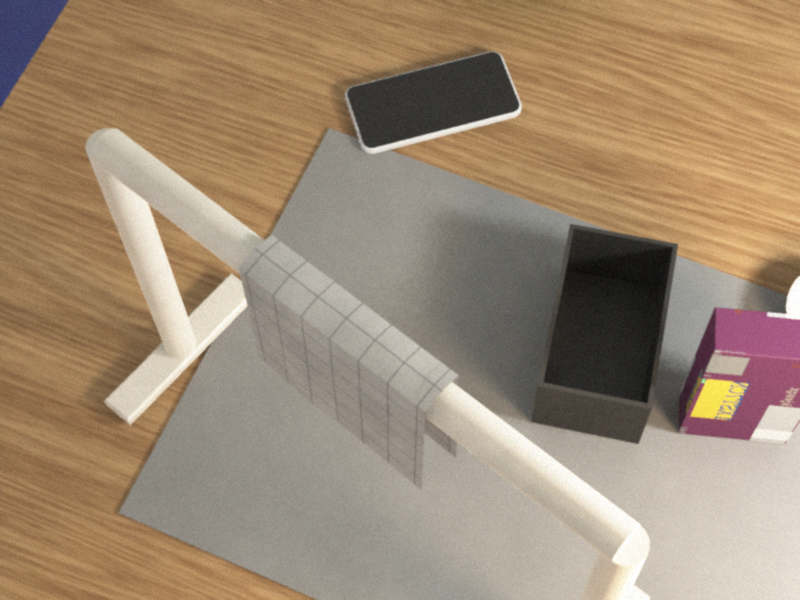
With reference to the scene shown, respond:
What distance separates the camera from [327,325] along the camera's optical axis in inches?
34.31

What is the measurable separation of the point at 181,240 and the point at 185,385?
0.145 m

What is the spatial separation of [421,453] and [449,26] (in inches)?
24.32

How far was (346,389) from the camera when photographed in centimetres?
91.8

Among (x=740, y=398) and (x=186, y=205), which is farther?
(x=740, y=398)

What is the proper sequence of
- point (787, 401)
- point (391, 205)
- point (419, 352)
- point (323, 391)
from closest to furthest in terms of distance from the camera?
1. point (419, 352)
2. point (323, 391)
3. point (787, 401)
4. point (391, 205)

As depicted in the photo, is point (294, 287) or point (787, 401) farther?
point (787, 401)

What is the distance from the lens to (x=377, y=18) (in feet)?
4.619

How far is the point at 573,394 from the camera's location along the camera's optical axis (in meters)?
1.140

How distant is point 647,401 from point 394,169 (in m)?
0.343

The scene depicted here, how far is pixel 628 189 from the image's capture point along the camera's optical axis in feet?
4.316

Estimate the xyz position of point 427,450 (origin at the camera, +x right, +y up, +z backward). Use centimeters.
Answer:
(2.3, -12.7, -120.2)

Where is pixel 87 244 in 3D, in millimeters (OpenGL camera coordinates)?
(-286, 51, -1300)

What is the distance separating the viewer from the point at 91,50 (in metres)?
1.397

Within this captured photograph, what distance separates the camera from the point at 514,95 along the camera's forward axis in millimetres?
1351

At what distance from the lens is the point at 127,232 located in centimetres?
103.0

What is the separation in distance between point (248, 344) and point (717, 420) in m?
0.407
